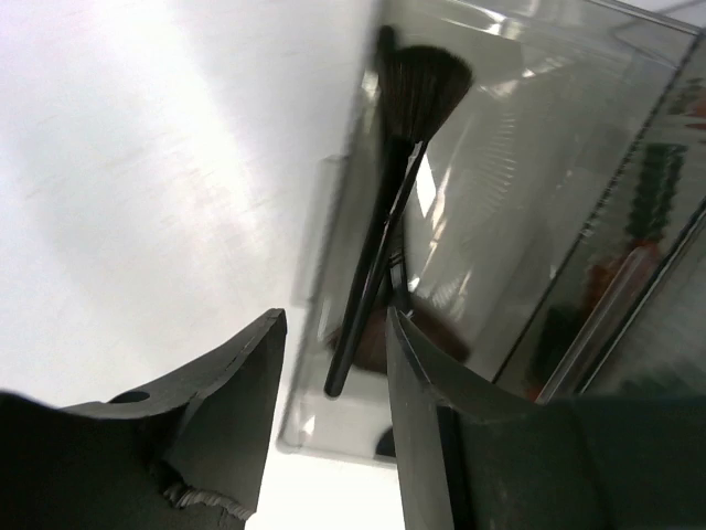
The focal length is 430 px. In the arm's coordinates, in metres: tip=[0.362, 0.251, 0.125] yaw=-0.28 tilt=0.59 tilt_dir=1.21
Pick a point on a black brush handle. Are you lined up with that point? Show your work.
Black brush handle: at (373, 260)
Spot straight below the gripper: (333, 243)
Error right in the picture ≈ 0.022 m
Error up in the picture ≈ -0.004 m
Picture right, in the arm's axes = (cos(yaw), sin(yaw)) = (cos(-0.28), sin(-0.28)) = (0.961, -0.276)
Picture up, in the arm's axes = (-sin(yaw), cos(yaw)) = (0.276, 0.961)
Move = error right × picture right + error up × picture up = 0.022 × (0.961, -0.276) + (-0.004) × (0.276, 0.961) = (0.020, -0.010) m
New position = tip + move = (0.362, 0.251) + (0.020, -0.010) = (0.382, 0.241) m
Distance to move = √(0.020² + (-0.010)²) = 0.022 m
Lined up (within 0.02 m)? 0.022 ≥ 0.02, so no
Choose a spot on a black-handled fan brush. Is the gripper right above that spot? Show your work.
Black-handled fan brush: at (425, 82)
Spot straight below the gripper: (333, 243)
Error right in the picture ≈ 0.049 m
Error up in the picture ≈ 0.087 m
Picture right, in the arm's axes = (cos(yaw), sin(yaw)) = (cos(-0.28), sin(-0.28)) = (0.961, -0.276)
Picture up, in the arm's axes = (-sin(yaw), cos(yaw)) = (0.276, 0.961)
Move = error right × picture right + error up × picture up = 0.049 × (0.961, -0.276) + 0.087 × (0.276, 0.961) = (0.071, 0.070) m
New position = tip + move = (0.362, 0.251) + (0.071, 0.070) = (0.433, 0.321) m
Distance to move = √(0.071² + 0.070²) = 0.100 m
Lined up (within 0.02 m)? 0.100 ≥ 0.02, so no
